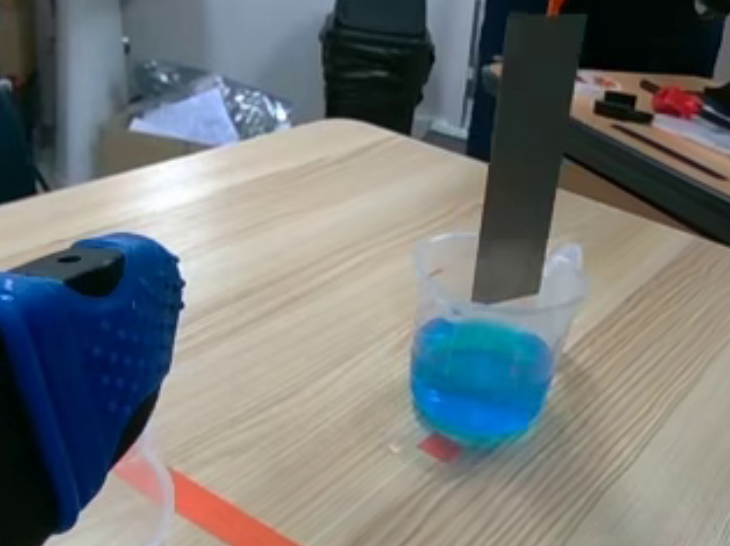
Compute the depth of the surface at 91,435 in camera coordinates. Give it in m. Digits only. 0.10
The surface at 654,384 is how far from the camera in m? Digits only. 0.56
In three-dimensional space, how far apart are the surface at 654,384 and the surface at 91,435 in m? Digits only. 0.51
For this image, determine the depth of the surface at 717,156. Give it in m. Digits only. 0.95
